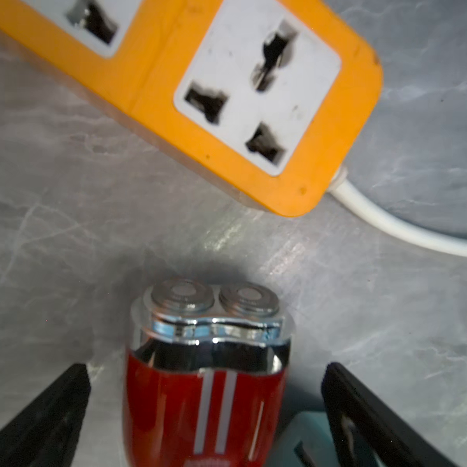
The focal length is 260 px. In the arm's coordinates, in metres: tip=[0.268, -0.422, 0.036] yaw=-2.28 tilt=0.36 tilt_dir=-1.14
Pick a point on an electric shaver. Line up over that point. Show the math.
Electric shaver: pixel (206, 383)
Spot straight below the gripper: (208, 377)
Gap right in the picture ≈ -0.003 m
Gap up in the picture ≈ 0.009 m (as if seen from straight overhead; perspective puts the point's pixel below the landing spot)
Picture right, in the arm's axes = (cos(yaw), sin(yaw)) = (cos(-2.28), sin(-2.28)) = (-0.651, -0.759)
Picture up, in the arm's axes = (-sin(yaw), cos(yaw)) = (0.759, -0.651)
Move = gap right × picture right + gap up × picture up = -0.003 × (-0.651, -0.759) + 0.009 × (0.759, -0.651) = (0.009, -0.004) m
Goal = tip + move = (0.268, -0.422) + (0.009, -0.004) = (0.277, -0.426) m
Length of the move = √(0.009² + (-0.004)²) = 0.010 m
Lined up before the move (within 0.02 m)? 0.010 < 0.02, so yes
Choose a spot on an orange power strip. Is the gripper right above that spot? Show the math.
Orange power strip: pixel (158, 81)
Spot straight below the gripper: (208, 377)
Gap right in the picture ≈ -0.015 m
Gap up in the picture ≈ 0.088 m
Picture right, in the arm's axes = (cos(yaw), sin(yaw)) = (cos(-2.28), sin(-2.28)) = (-0.651, -0.759)
Picture up, in the arm's axes = (-sin(yaw), cos(yaw)) = (0.759, -0.651)
Move = gap right × picture right + gap up × picture up = -0.015 × (-0.651, -0.759) + 0.088 × (0.759, -0.651) = (0.077, -0.046) m
Goal = tip + move = (0.268, -0.422) + (0.077, -0.046) = (0.345, -0.468) m
Length of the move = √(0.077² + (-0.046)²) = 0.090 m
Lined up (within 0.02 m)? 0.090 ≥ 0.02, so no
